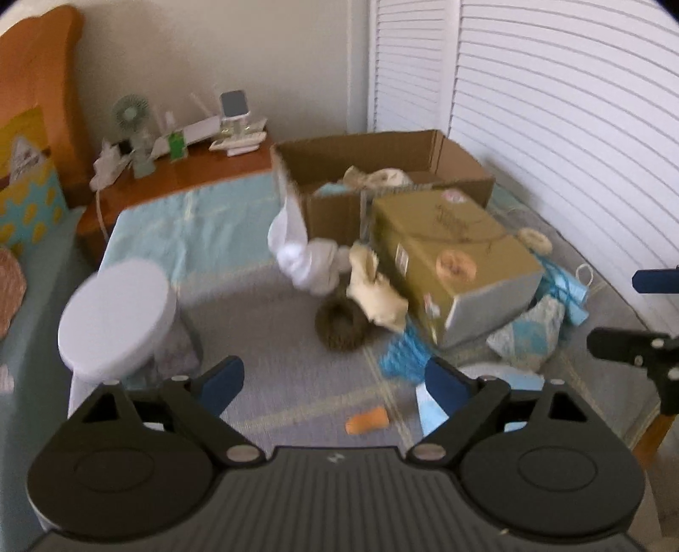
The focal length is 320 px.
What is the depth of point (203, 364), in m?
0.222
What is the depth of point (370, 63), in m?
0.773
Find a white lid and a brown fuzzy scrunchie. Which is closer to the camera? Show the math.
White lid: at (114, 322), depth: about 16.2 cm
Brown fuzzy scrunchie: at (343, 325), depth: about 23.8 cm
Depths: 16.2 < 23.8
Answer: white lid
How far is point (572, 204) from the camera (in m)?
0.316
